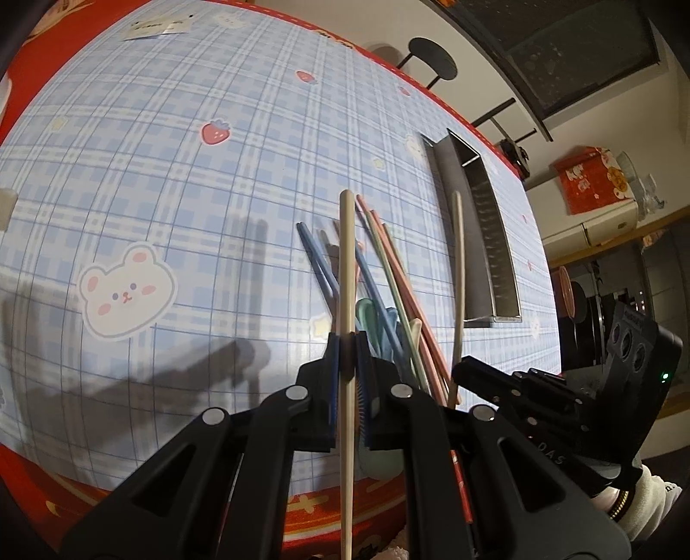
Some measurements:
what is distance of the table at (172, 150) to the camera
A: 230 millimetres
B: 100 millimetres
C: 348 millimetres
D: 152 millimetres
D: 152 millimetres
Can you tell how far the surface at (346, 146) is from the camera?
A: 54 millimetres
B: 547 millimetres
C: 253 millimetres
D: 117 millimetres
C: 253 millimetres
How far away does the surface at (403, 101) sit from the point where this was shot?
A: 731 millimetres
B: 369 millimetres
B: 369 millimetres
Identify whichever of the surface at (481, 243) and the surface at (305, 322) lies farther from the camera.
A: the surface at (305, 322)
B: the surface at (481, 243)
B: the surface at (481, 243)
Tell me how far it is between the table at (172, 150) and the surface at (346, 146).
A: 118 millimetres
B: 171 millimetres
B: 171 millimetres
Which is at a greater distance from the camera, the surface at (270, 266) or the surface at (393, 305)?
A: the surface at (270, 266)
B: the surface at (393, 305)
B: the surface at (393, 305)
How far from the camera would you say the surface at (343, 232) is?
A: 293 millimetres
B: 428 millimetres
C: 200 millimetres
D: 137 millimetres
D: 137 millimetres
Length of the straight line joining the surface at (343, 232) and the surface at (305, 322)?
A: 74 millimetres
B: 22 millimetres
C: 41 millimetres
A: 74 millimetres
